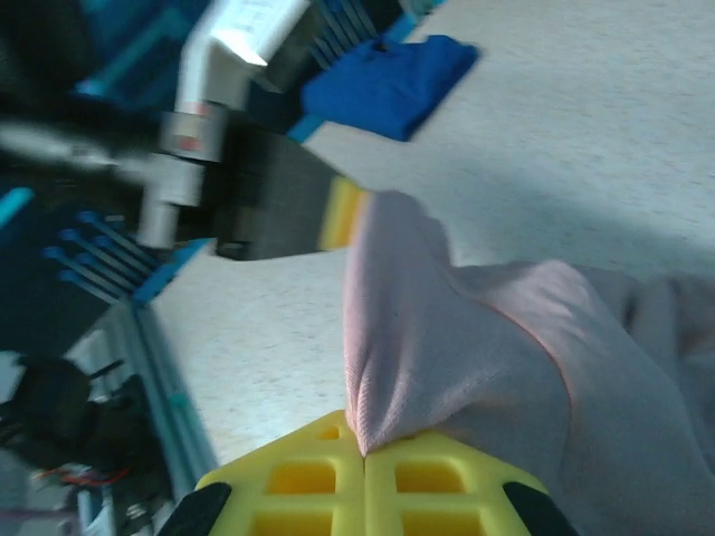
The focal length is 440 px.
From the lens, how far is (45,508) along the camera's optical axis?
1.667ft

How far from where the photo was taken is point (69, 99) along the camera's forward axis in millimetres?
191

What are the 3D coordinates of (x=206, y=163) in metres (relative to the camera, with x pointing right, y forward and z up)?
(-0.063, 0.179, 0.045)

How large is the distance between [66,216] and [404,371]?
2.321 feet

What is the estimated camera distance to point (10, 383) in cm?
37.6

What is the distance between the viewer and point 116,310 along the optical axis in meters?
0.706

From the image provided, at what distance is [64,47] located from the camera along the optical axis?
7.09 inches

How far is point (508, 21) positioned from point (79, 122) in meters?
0.568

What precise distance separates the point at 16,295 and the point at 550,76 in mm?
776

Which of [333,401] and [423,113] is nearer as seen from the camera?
[333,401]

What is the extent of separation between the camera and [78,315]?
700 millimetres

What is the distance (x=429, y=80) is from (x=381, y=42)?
175 millimetres

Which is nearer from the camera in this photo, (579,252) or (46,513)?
(579,252)

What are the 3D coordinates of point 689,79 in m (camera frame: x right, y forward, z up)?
(0.285, 0.373, 0.166)

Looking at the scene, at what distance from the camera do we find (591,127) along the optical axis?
400 millimetres

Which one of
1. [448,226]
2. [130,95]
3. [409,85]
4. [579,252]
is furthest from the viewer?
[130,95]

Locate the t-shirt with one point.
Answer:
(492,346)

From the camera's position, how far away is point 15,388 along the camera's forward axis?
0.377m
